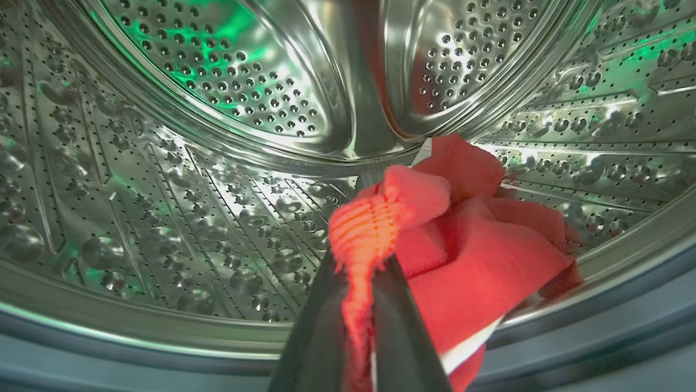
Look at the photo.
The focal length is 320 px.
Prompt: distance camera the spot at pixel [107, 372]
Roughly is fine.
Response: 16 centimeters

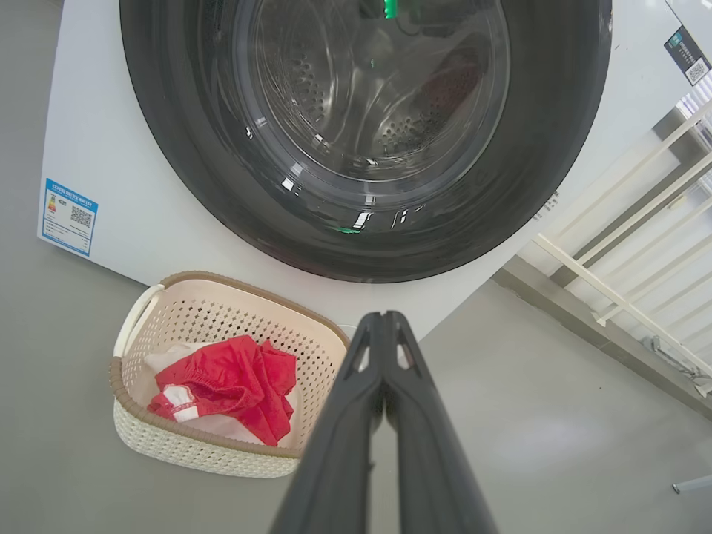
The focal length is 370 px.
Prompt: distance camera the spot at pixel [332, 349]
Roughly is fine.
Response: 57 centimeters

